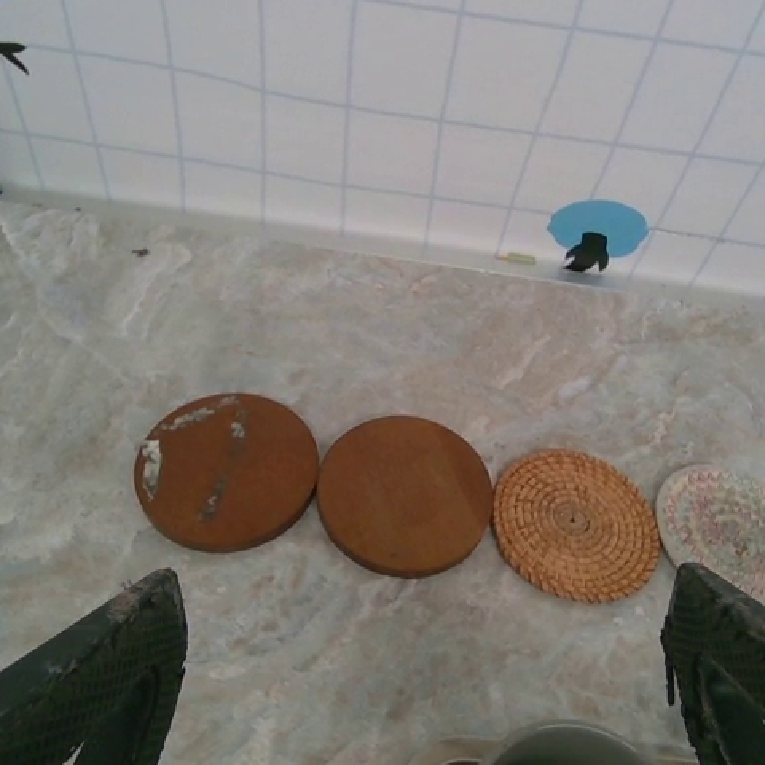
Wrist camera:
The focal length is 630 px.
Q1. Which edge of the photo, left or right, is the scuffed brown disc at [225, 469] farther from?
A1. right

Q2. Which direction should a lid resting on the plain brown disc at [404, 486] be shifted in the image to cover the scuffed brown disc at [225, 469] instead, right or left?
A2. left

